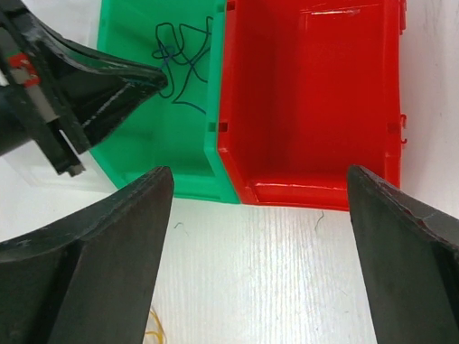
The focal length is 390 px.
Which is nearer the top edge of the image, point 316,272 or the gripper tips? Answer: the gripper tips
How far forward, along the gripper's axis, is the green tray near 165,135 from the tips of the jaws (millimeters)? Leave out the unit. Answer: 153
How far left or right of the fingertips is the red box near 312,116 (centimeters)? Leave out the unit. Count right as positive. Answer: 4.5
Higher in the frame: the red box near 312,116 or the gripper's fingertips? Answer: the red box near 312,116
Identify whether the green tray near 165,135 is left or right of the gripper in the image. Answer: left
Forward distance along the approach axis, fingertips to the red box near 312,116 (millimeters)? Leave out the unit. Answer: 136
